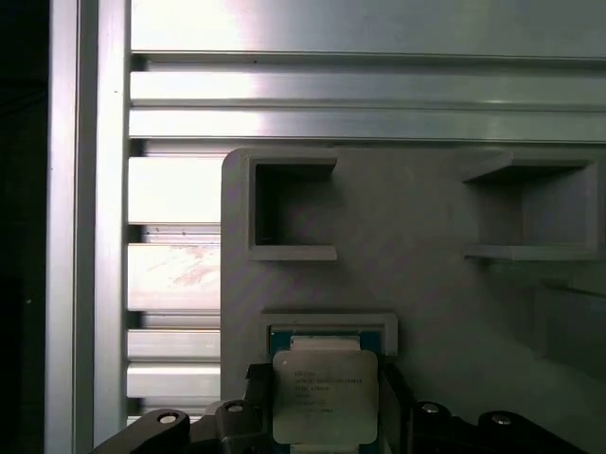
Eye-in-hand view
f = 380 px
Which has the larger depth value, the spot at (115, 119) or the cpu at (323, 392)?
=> spot at (115, 119)
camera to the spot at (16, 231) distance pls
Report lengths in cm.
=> 98.8
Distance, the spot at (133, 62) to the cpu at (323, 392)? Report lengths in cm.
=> 17.1
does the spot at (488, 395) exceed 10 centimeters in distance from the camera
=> yes
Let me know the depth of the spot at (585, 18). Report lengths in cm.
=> 17.6
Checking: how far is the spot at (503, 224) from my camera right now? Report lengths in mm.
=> 168
